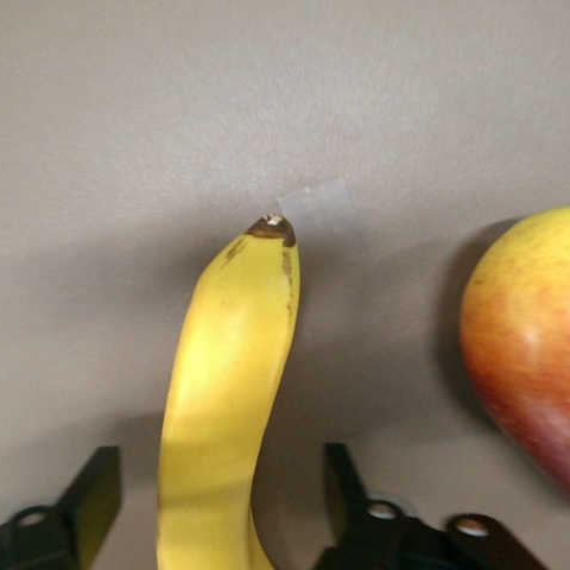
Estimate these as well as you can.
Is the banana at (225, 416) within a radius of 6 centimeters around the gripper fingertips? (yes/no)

Yes

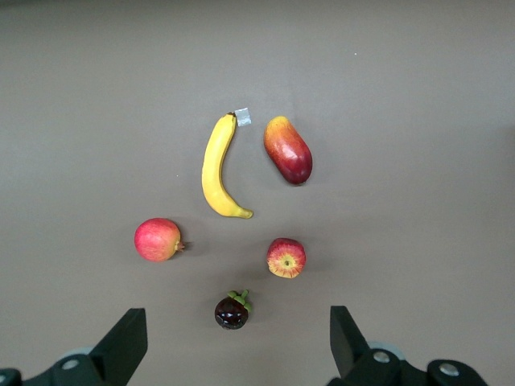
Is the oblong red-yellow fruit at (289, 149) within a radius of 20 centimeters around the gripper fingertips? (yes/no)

No

